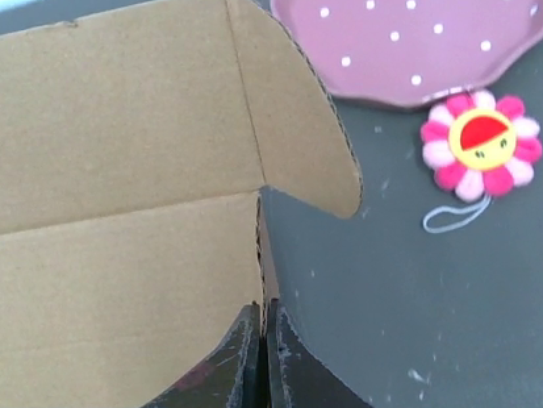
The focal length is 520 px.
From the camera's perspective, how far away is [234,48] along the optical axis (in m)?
0.154

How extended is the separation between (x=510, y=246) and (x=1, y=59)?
27.3cm

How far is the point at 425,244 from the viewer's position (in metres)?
0.314

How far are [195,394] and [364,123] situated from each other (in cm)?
30.0

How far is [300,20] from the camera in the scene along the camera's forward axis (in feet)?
1.299

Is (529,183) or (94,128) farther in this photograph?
(529,183)

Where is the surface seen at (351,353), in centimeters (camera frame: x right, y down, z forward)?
(4.7, 8.8, 29.8)

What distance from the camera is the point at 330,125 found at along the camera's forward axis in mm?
159

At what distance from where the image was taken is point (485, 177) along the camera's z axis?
0.309 metres

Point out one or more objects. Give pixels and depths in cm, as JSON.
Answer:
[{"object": "flower toy", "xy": [481, 142], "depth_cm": 31.3}]

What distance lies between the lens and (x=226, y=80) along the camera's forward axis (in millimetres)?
157

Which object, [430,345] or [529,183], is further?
[529,183]

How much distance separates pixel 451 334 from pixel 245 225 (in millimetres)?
175

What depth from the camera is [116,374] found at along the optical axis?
7.54 inches

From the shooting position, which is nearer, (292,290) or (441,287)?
(441,287)

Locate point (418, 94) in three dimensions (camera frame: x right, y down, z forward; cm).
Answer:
(9.8, -7.2, 34.6)

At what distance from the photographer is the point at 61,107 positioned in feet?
0.543

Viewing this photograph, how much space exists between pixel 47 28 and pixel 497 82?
11.33 inches
